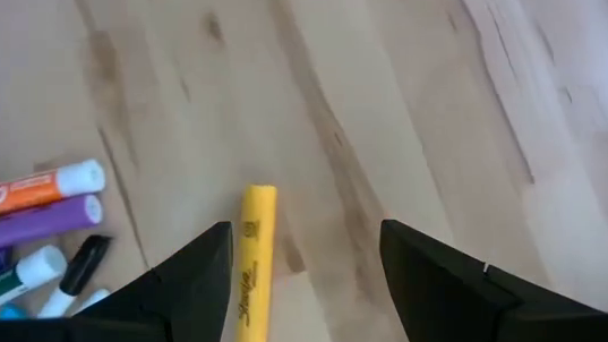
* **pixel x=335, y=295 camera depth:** 0.214 metres
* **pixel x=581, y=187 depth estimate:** 0.227 metres
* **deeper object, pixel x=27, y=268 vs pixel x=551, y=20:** pixel x=551, y=20
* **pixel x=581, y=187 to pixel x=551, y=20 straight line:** 0.102 metres
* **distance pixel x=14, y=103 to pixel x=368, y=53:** 0.213 metres
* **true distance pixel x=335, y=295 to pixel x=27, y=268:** 0.170 metres
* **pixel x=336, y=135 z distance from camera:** 0.219 metres
